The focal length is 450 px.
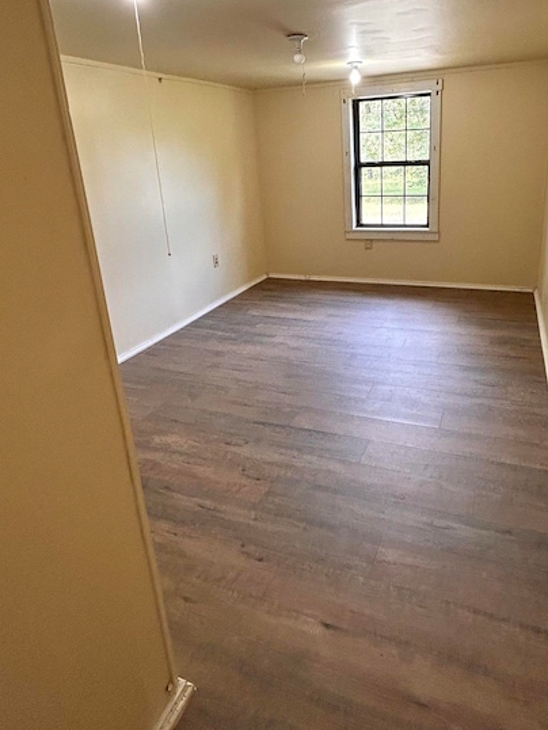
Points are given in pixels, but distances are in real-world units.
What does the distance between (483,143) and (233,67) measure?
244 cm

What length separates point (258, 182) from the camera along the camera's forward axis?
16.8 feet

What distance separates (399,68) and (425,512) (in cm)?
375

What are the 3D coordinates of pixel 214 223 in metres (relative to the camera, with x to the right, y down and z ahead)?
(-0.60, -1.50, 4.58)

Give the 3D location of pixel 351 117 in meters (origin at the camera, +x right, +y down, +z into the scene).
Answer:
(0.83, -2.63, 4.36)

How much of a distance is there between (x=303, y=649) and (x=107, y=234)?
295 centimetres

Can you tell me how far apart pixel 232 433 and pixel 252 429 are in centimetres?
12

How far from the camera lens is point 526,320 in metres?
3.72

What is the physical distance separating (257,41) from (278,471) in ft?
8.35

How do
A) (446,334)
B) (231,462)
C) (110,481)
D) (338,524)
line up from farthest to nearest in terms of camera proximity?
(446,334) → (231,462) → (338,524) → (110,481)

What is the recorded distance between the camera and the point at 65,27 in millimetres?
2220

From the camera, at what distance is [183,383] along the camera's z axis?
3330 mm

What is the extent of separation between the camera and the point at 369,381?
308 centimetres

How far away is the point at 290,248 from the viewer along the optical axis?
5339 millimetres

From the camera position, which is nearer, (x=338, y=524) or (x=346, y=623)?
(x=346, y=623)

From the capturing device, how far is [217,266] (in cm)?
475

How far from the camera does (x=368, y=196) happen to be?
4762 mm

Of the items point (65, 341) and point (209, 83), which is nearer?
point (65, 341)

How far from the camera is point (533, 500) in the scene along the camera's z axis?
6.60 feet

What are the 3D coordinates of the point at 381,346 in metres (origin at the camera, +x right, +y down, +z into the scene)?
(0.87, -0.17, 3.55)

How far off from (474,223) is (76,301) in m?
4.35

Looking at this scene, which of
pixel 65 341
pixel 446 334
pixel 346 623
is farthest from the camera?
pixel 446 334
